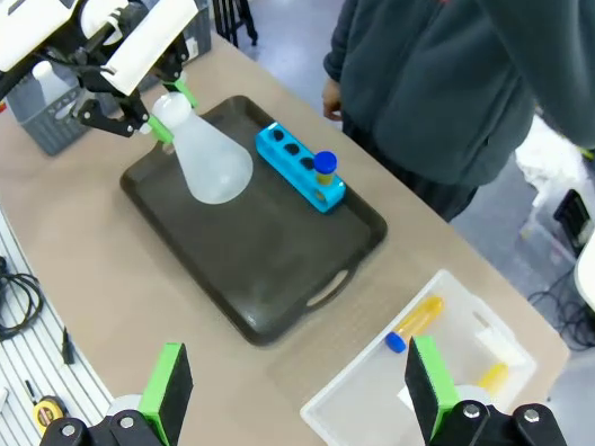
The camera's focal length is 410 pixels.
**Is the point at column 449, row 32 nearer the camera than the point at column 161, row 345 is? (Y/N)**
Y.

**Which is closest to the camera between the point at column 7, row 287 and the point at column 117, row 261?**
The point at column 117, row 261.

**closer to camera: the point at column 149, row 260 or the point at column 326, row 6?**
The point at column 149, row 260.

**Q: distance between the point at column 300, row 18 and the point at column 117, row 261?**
80.9 inches.

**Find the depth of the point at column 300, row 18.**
87.2 inches.

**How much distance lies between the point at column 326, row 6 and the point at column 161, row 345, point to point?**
91.0 inches.

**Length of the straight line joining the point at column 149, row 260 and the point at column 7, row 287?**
16.5 inches.

